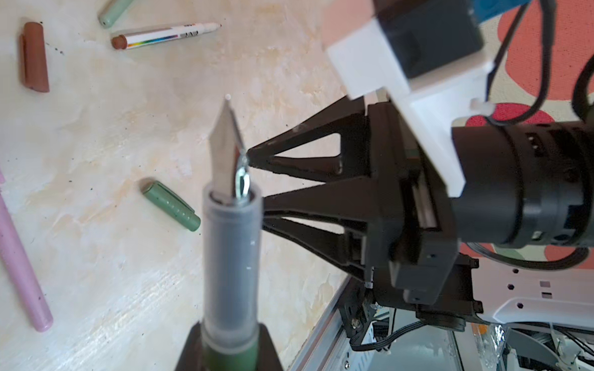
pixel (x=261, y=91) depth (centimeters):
39.0
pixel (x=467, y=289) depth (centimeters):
47.5
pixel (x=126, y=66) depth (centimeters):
24.1
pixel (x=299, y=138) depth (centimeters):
20.7
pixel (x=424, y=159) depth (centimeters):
17.3
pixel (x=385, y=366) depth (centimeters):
59.8
